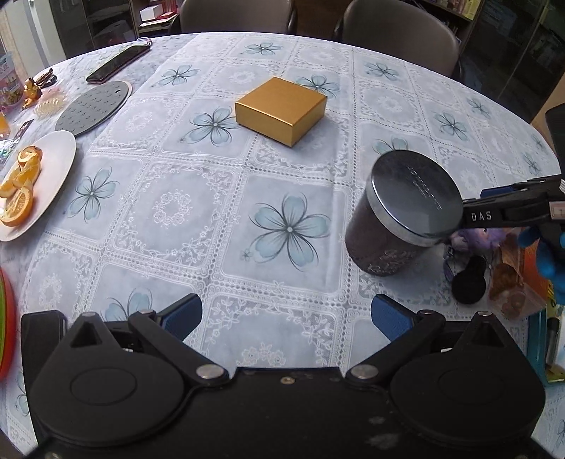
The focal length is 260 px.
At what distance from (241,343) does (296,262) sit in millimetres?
89

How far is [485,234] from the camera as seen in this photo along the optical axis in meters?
0.233

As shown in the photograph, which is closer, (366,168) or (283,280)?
(283,280)

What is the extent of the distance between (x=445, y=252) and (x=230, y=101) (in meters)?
0.347

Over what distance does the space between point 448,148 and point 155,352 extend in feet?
1.432

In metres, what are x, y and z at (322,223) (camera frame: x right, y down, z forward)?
(0.033, -0.009, 0.264)

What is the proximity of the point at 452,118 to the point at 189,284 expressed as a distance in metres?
0.503

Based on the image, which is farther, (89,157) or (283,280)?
(89,157)

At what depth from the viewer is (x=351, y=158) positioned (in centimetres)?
30.9

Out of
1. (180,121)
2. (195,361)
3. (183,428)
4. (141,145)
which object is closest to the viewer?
(183,428)

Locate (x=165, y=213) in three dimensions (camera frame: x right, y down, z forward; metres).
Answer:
(-0.129, -0.020, 0.255)

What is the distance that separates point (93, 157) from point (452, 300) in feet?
1.601

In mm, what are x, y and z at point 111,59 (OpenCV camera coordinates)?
(-419, -409, 415)

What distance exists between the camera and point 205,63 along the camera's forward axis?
0.406 meters

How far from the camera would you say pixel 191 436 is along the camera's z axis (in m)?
0.038

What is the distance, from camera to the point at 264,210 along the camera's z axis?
266mm

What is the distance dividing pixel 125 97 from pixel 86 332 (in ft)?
1.444

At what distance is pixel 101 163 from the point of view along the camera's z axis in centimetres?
28.2

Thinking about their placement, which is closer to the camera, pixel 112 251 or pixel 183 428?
pixel 183 428

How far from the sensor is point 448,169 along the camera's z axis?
322mm

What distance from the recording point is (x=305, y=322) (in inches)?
8.57

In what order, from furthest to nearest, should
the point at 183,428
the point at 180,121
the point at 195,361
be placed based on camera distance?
1. the point at 180,121
2. the point at 195,361
3. the point at 183,428

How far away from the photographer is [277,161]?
0.296 metres
